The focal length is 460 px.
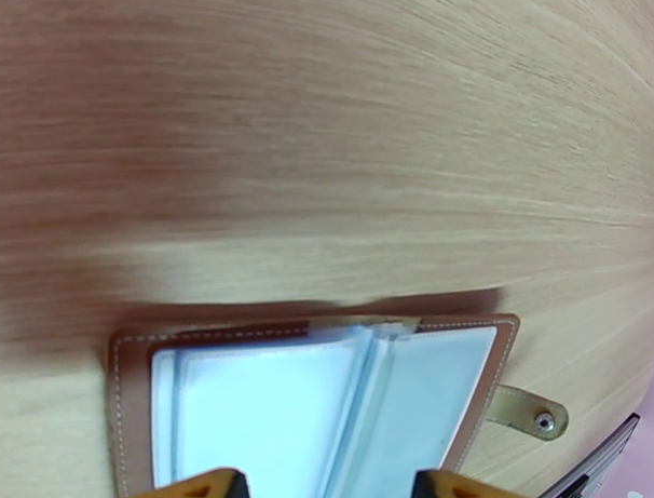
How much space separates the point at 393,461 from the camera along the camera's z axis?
16.5cm

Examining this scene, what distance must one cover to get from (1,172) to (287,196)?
0.073m

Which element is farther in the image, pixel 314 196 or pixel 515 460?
pixel 515 460

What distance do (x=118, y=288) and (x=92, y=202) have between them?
2.3 centimetres

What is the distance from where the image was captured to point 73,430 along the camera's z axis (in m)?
0.105

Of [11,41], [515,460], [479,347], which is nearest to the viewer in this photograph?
[11,41]

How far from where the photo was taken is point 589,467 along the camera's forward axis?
470 mm

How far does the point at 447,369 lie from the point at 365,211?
2.77 inches

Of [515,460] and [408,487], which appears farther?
[515,460]

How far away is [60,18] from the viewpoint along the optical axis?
7.3 centimetres

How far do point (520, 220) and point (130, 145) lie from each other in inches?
5.88

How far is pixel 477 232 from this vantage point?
6.38 inches

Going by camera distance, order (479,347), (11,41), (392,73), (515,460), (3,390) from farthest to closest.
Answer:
(515,460)
(479,347)
(392,73)
(3,390)
(11,41)

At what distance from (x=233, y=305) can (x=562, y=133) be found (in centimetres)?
15.4

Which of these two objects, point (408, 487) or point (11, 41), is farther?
point (408, 487)

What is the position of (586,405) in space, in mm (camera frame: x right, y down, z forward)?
(229, 135, 330)

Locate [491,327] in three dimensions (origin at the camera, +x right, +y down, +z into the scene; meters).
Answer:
(0.064, 0.030, 0.168)

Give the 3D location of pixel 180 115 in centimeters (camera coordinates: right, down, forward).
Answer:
(-3.3, -3.1, 9.6)

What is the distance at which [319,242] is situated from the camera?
0.128 meters

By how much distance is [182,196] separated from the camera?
0.103 meters

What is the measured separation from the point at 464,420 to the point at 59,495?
164 millimetres

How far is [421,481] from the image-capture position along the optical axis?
0.267 feet

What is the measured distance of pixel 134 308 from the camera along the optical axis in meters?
0.105
